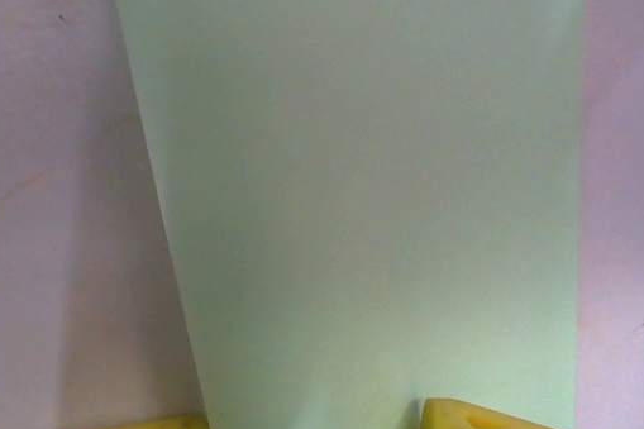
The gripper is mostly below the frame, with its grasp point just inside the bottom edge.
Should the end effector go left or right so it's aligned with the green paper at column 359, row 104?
That's right.
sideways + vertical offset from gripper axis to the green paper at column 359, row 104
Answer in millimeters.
It's 10 millimeters right and 56 millimeters up in the gripper's frame.
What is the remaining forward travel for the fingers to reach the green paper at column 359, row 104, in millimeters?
It's 14 millimeters.
